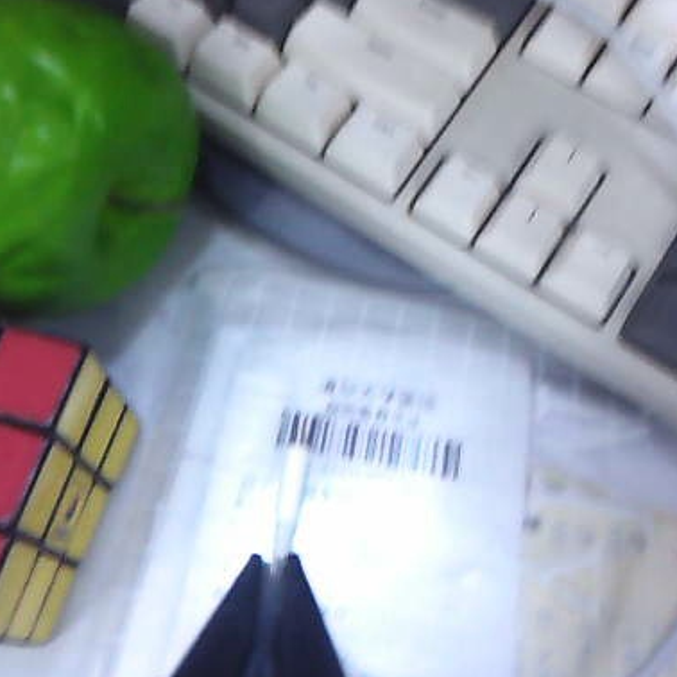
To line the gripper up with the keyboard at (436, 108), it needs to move 3.0 cm right.
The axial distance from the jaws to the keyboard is 14.9 cm.
